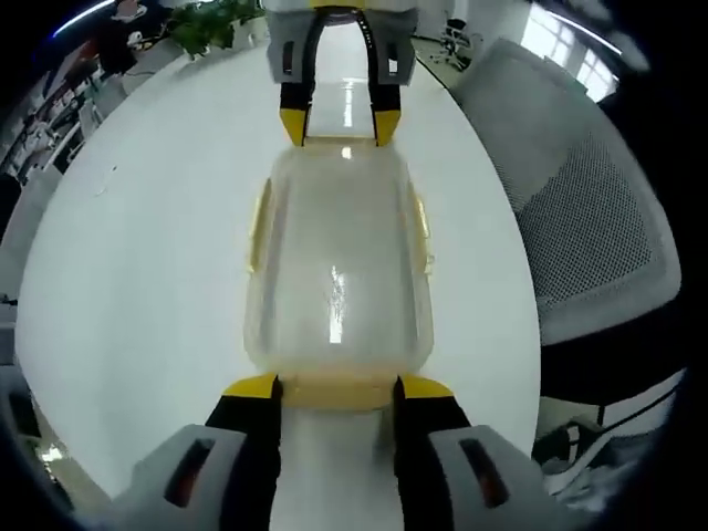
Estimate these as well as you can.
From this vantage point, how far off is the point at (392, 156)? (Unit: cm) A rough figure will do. 19
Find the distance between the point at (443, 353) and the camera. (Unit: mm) 148
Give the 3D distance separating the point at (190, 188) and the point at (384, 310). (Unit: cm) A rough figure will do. 23
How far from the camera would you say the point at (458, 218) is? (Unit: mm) 192
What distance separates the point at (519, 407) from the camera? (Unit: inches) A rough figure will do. 5
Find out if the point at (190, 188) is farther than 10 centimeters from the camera Yep
